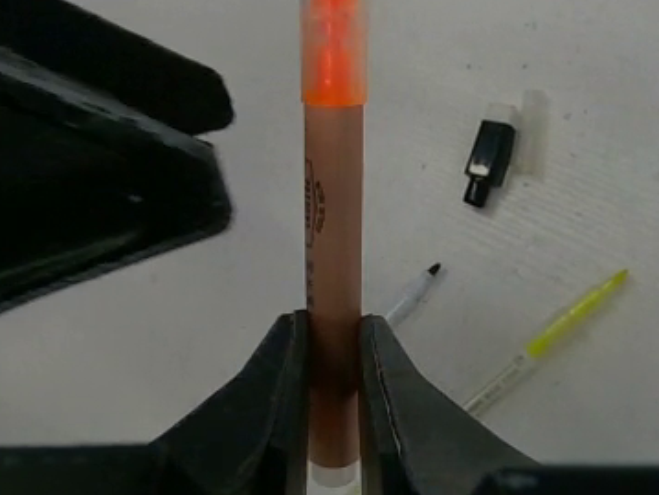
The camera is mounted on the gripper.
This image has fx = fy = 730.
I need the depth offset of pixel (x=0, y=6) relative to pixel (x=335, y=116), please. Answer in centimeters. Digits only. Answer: 2.0
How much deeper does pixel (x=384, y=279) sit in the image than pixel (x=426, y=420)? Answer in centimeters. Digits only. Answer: 20.6
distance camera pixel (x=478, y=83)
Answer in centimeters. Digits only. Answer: 29.8
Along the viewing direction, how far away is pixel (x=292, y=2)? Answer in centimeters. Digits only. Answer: 35.7
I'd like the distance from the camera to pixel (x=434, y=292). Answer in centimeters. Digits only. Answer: 28.6
